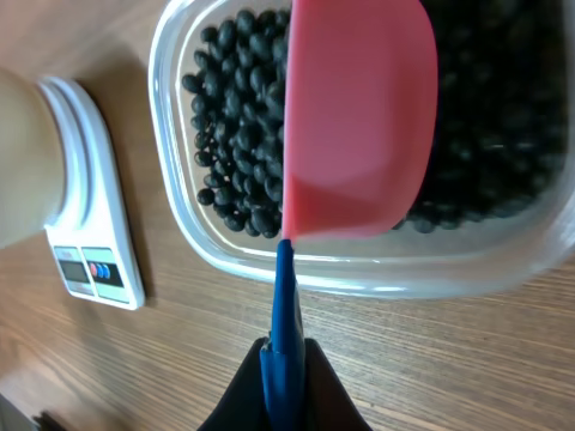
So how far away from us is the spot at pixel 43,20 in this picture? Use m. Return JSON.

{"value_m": 0.383}

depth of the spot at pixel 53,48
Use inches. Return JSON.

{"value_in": 15.0}

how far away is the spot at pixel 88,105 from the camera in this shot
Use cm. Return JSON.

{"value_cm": 33.0}

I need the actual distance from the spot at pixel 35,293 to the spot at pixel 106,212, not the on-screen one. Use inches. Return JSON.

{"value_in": 13.8}

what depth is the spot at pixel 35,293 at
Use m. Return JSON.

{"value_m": 0.577}

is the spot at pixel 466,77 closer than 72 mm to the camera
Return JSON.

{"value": false}

